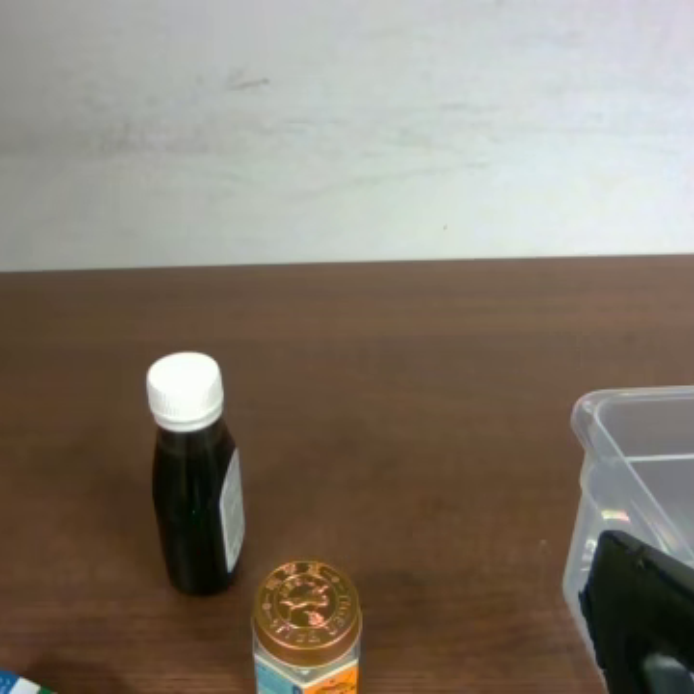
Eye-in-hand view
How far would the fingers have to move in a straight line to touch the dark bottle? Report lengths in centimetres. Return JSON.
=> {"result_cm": 16.8}
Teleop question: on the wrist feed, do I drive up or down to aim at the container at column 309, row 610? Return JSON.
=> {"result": "down"}
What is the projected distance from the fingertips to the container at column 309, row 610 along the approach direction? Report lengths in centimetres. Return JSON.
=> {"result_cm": 9.0}
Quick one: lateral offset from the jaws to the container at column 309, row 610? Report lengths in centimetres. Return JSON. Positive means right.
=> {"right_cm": 0.8}
